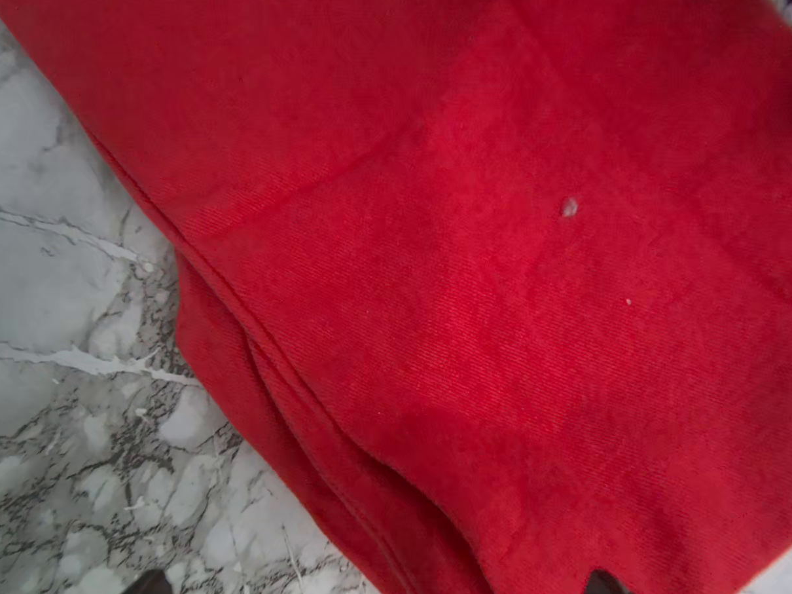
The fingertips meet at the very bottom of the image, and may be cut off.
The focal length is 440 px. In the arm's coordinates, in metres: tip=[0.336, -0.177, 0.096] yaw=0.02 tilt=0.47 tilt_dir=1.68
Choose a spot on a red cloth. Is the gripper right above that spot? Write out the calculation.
Red cloth: at (534, 395)
Where the gripper would land: (375, 490)
Error right in the picture ≈ 0.060 m
Error up in the picture ≈ 0.031 m
Picture right, in the arm's axes = (cos(yaw), sin(yaw)) = (cos(0.02), sin(0.02)) = (1.000, 0.020)
Picture up, in the arm's axes = (-sin(yaw), cos(yaw)) = (-0.020, 1.000)
Move = error right * picture right + error up * picture up = 0.060 * (1.000, 0.020) + 0.031 * (-0.020, 1.000) = (0.059, 0.032) m
Goal = tip + move = (0.336, -0.177) + (0.059, 0.032) = (0.395, -0.145) m
Length of the move = sqrt(0.059^2 + 0.032^2) = 0.067 m
Lined up (within 0.02 m)? 0.067 >= 0.02, so no
